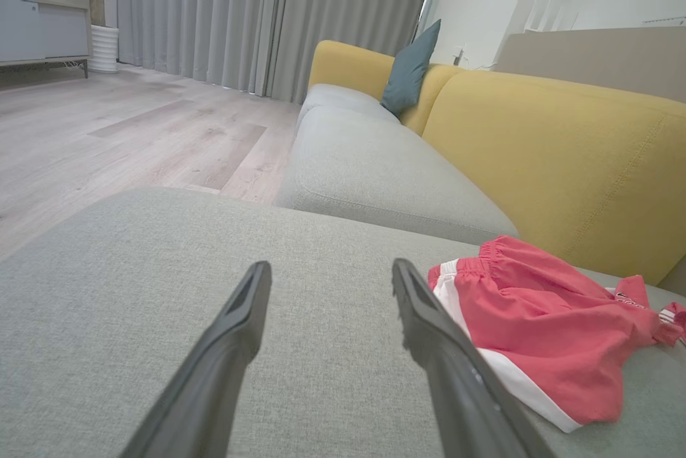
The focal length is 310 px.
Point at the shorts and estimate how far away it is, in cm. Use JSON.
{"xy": [545, 331], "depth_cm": 25.5}
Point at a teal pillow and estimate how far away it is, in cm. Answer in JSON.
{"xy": [408, 70], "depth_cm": 171.4}
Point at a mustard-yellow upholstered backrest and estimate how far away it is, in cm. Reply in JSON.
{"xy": [591, 165], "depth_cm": 61.4}
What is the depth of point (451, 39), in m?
2.224
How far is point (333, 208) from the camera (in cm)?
62.3
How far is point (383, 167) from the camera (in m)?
0.760
